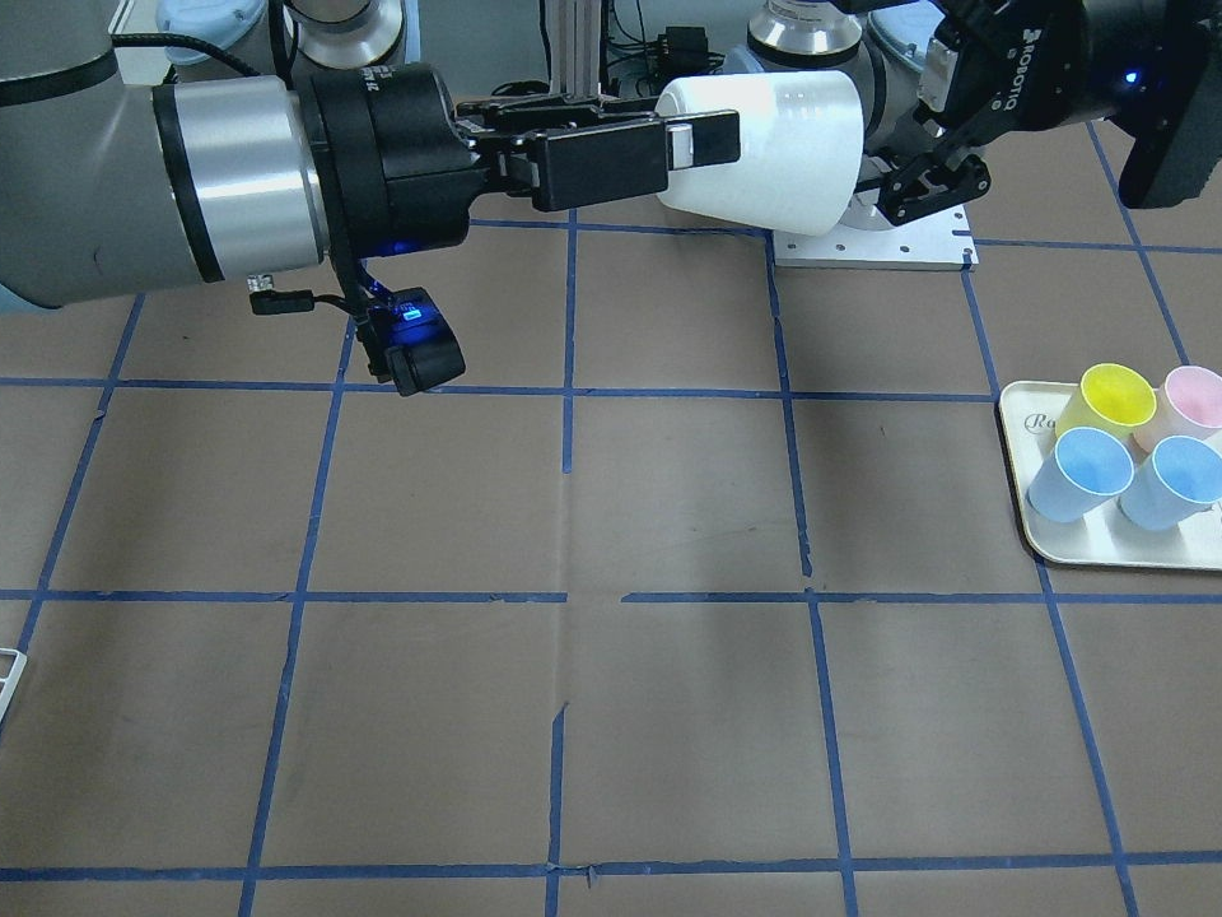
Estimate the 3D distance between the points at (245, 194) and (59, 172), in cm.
5.9
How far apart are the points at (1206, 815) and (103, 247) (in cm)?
91.5
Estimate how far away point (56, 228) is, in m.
0.314
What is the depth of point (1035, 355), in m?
1.028
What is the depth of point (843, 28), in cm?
39.5
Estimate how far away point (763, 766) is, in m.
0.783
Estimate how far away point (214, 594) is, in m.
0.835
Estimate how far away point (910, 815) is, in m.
0.766
